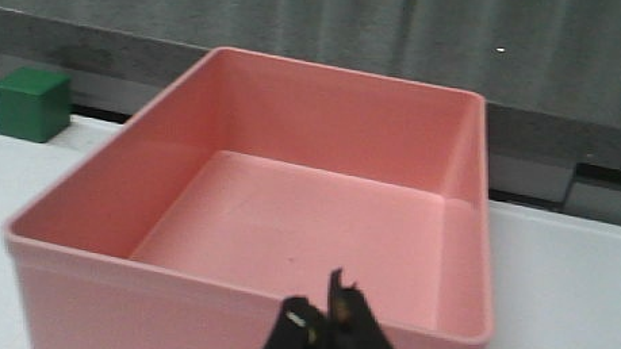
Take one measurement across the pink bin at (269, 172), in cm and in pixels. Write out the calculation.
True span ~ 25.9 cm
Edge pixels: (7, 242), (486, 224)
Span in the image = sqrt((486 - 7)**2 + (242 - 224)**2) = 479 px
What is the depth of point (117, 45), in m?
0.623
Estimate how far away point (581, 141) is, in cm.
58.5
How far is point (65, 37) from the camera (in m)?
0.631
